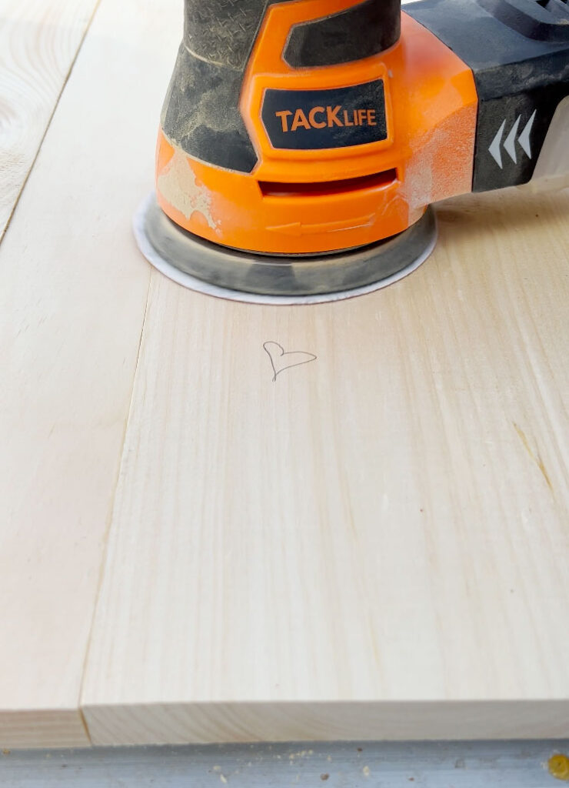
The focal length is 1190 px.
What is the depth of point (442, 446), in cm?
44.5
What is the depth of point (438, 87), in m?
0.487
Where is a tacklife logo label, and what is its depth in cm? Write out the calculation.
Pixel: (326, 118)
Edge pixels: (263, 122), (384, 112)
Apparent size = sqrt((384 - 263)^2 + (122 - 112)^2) = 121 px
Actual size ≈ 4.8 cm
Depth = focal length * actual size / apparent size = 1190 * 4.8 / 121 = 47.2 cm
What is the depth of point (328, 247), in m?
0.497
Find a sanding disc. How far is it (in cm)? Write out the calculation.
Pixel: (282, 268)
Edge pixels: (145, 257), (414, 268)
Apparent size = sqrt((414 - 145)^2 + (268 - 257)^2) = 269 px
Actual size ≈ 11.5 cm
Depth = focal length * actual size / apparent size = 1190 * 11.5 / 269 = 50.9 cm
